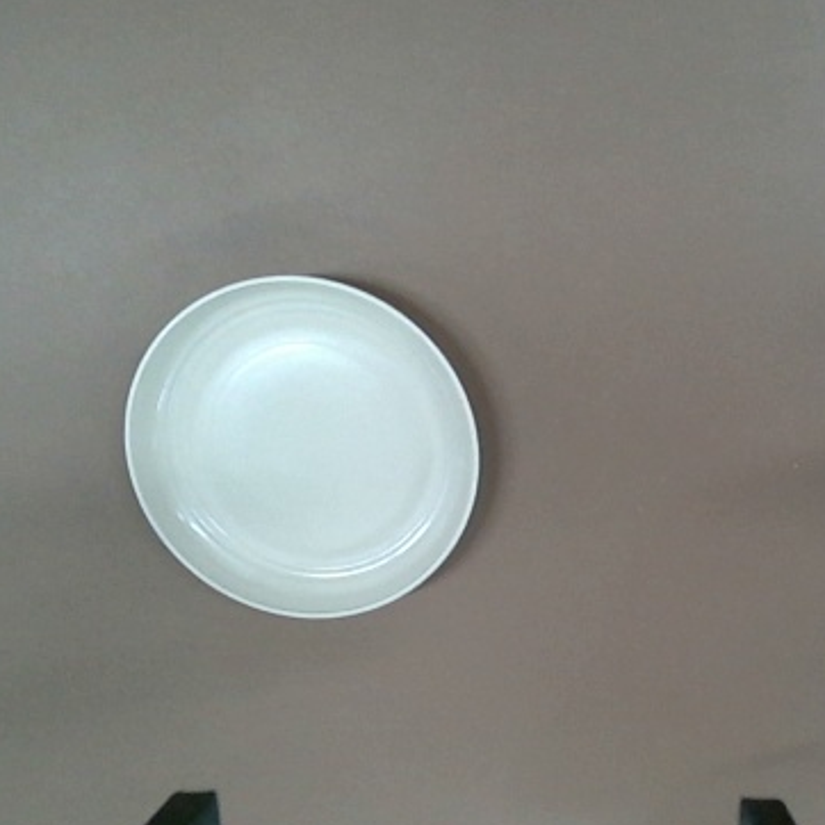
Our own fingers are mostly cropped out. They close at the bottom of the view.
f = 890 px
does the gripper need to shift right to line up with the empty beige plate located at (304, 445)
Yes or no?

No

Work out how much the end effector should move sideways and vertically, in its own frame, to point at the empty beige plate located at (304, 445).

Shift 12.5 cm to the left and 4.8 cm up.

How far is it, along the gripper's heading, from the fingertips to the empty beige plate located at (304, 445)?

Still 35.5 cm.

